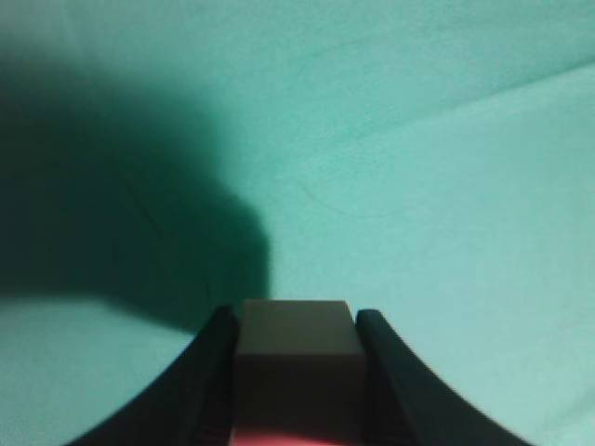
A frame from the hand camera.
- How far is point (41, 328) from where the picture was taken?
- 14.0 cm.
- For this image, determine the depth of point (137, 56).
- 13.2 cm.
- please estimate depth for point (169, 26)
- 13.3 cm.
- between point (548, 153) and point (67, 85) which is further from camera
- Point (548, 153).
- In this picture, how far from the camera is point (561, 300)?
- 19.3 cm.
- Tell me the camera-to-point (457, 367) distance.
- 18.7 cm.
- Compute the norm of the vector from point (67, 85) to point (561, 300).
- 20.0 cm.
